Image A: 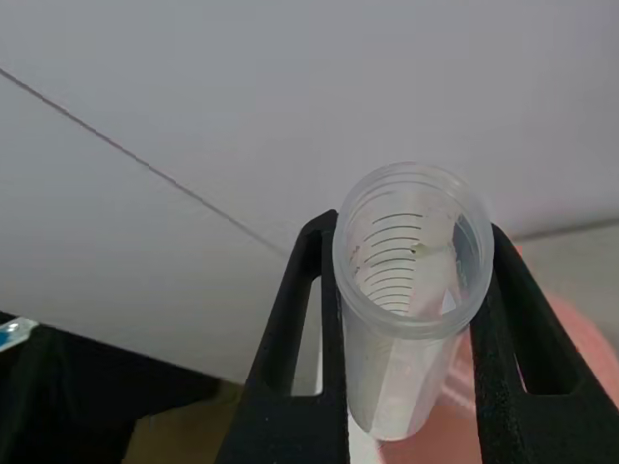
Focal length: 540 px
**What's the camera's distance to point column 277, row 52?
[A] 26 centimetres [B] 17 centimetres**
[A]

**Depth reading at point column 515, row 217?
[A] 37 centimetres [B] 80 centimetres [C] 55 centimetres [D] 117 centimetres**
[A]

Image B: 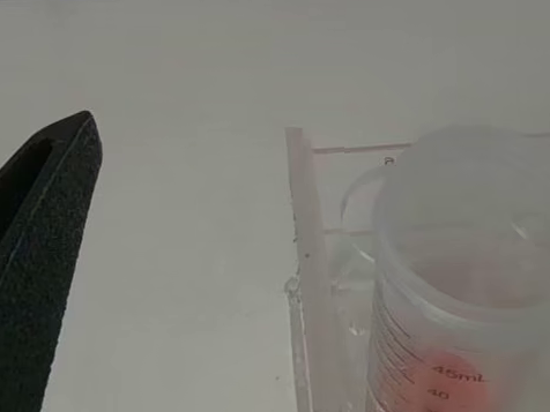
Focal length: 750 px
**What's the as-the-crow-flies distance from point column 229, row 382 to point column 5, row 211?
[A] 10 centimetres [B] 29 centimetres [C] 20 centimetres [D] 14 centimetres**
[D]

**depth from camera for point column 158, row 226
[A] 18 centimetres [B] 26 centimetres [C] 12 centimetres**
[B]

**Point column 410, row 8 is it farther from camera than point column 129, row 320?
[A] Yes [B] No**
[A]

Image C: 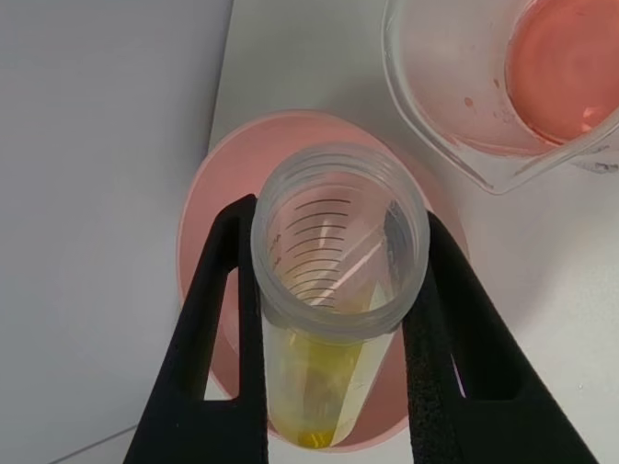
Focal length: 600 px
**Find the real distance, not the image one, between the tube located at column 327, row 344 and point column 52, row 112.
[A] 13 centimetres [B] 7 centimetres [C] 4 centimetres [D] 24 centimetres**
[D]

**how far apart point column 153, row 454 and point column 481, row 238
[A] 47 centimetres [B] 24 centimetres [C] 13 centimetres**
[B]

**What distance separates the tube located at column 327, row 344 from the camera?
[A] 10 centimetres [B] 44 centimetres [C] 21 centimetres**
[A]

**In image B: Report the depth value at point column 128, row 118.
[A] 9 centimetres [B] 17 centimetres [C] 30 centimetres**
[C]

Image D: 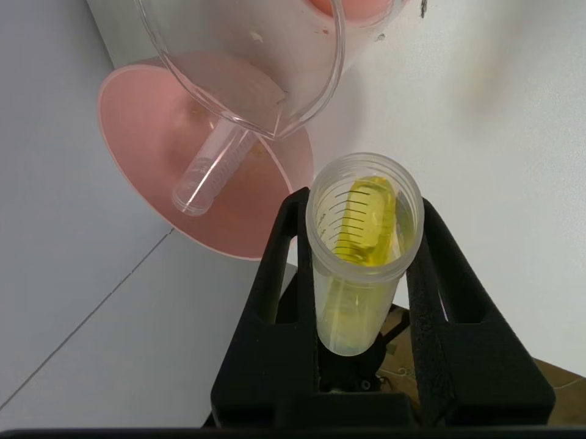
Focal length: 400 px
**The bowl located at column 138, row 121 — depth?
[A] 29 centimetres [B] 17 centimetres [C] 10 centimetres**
[A]

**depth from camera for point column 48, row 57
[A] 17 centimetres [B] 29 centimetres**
[B]

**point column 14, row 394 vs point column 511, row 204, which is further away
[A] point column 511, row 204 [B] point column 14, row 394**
[B]

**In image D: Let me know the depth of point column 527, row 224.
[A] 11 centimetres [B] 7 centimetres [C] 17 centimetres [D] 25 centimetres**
[D]

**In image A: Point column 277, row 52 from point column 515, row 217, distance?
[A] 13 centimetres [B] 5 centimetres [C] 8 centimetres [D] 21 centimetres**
[D]

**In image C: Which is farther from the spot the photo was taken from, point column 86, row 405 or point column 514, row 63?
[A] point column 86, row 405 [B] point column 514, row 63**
[A]

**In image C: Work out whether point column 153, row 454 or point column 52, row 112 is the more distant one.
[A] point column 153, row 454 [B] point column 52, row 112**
[B]

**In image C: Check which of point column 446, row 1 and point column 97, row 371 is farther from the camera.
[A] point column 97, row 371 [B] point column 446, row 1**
[A]

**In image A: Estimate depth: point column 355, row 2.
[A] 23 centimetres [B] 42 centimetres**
[A]

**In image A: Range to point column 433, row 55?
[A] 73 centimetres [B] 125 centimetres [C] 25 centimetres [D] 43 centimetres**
[C]

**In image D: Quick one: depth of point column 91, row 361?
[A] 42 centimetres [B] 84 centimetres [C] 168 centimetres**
[A]

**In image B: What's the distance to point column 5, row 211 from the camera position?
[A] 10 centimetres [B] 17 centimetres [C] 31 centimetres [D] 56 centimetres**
[A]

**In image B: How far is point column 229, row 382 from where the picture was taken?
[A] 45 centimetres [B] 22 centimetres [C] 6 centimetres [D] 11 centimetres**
[B]

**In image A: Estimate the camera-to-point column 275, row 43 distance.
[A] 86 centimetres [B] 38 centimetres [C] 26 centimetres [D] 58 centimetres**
[C]

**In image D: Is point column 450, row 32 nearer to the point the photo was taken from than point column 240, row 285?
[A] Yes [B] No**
[A]

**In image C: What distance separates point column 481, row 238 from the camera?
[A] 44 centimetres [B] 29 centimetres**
[B]

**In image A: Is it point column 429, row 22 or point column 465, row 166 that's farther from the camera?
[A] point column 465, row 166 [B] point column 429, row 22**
[A]

